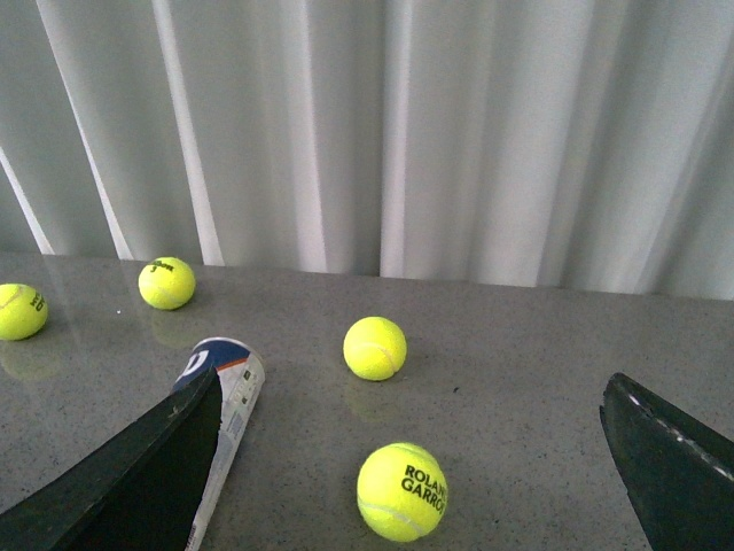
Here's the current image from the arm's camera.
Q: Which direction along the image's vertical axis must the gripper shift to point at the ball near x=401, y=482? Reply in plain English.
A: Down from the camera's view.
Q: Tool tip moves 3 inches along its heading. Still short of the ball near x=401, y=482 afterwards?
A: Yes
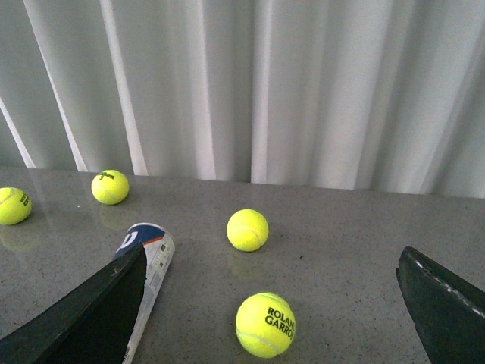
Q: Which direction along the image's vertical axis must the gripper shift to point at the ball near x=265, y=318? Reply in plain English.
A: Down from the camera's view.
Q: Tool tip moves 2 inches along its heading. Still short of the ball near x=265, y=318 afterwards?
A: Yes
